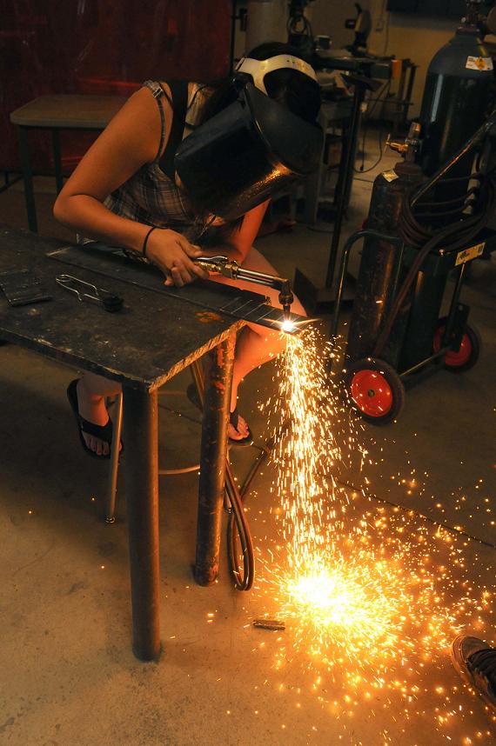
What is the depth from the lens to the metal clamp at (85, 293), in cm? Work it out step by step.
Opposite edges: (55, 279), (123, 307)
Physical span parallel to the image plane ≈ 17.4 cm
Span in pixels = √((123 − 55)² + (307 − 279)²) = 74 px
Focal length ≈ 650 px
Distance = focal length × physical span / span in pixels = 650 × 17.4 / 74 = 152.8 cm
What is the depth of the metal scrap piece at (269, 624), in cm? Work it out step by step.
Opposite edges: (252, 623), (285, 627)
Physical span parallel to the image plane ≈ 8.7 cm
Span in pixels = √((285 − 252)² + (627 − 623)²) = 33 px
Distance = focal length × physical span / span in pixels = 650 × 8.7 / 33 = 171.4 cm
